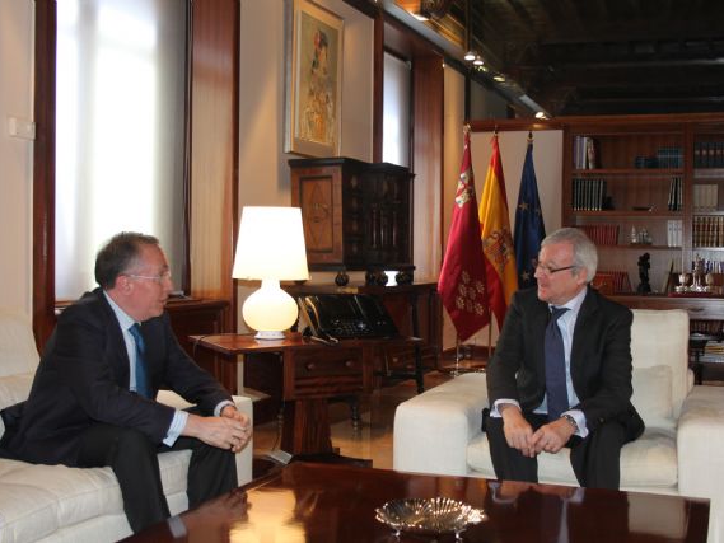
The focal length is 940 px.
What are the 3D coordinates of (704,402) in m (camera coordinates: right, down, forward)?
(1.21, 0.46, 3.32)

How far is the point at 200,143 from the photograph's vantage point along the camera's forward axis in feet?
18.8

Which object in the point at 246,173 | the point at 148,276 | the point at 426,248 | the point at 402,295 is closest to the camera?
the point at 148,276

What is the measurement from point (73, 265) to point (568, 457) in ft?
9.42

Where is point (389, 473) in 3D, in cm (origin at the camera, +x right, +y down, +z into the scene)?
(8, 55, 254)

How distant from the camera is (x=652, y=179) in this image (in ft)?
29.6

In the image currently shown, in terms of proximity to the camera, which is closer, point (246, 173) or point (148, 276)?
point (148, 276)

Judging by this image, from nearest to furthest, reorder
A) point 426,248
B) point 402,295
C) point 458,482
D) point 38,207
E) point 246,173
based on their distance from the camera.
point 458,482
point 38,207
point 246,173
point 402,295
point 426,248

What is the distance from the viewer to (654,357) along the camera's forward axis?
346 centimetres

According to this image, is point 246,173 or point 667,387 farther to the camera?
point 246,173

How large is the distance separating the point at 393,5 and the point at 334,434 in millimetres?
4021

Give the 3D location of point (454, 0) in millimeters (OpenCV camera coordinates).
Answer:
(840, -2450, 8515)

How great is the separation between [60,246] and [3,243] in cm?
68

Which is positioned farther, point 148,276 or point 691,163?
point 691,163

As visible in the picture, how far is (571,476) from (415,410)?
1.83ft

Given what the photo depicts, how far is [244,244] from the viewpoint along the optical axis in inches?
163

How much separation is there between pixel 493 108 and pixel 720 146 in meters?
3.84

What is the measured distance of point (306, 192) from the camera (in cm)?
652

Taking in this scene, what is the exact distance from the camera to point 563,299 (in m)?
3.30

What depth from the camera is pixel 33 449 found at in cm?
286

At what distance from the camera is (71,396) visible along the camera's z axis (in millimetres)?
2866

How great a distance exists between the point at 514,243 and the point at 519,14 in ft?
8.52

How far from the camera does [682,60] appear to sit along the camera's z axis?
1038cm
